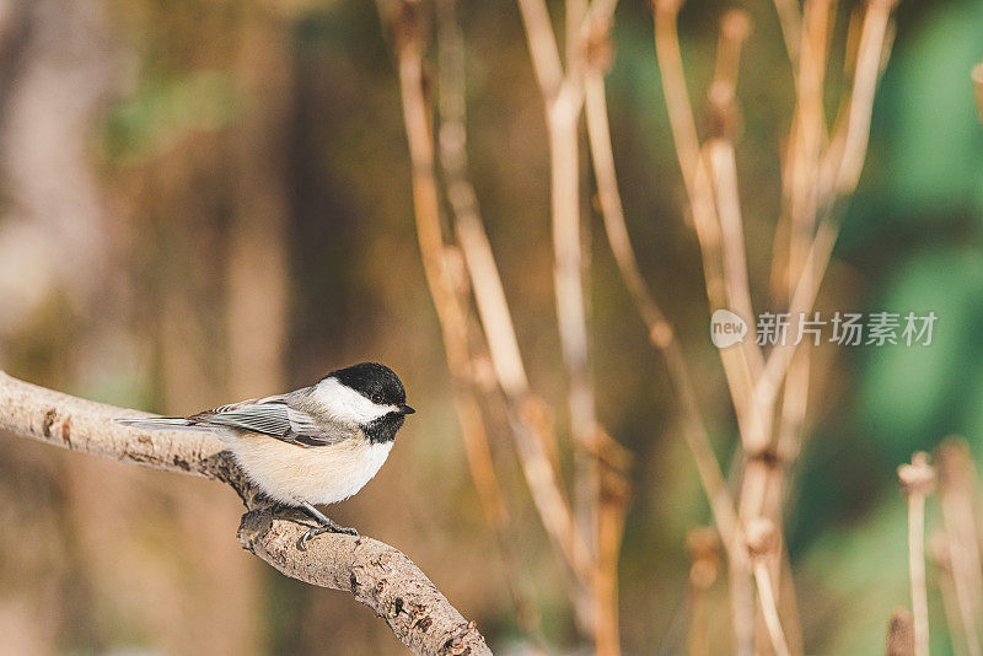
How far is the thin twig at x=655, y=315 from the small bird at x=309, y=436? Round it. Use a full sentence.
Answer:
The real-world distance between the thin twig at x=655, y=315 and the small bird at x=309, y=436 is approximately 27 centimeters.
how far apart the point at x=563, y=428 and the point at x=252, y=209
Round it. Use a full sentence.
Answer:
The actual distance between the point at x=563, y=428 and the point at x=252, y=209 is close to 26 centimeters.
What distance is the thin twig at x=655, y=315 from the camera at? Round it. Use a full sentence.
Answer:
From the lens, the thin twig at x=655, y=315 is about 75 centimeters away.
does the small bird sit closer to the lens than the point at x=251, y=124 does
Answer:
yes
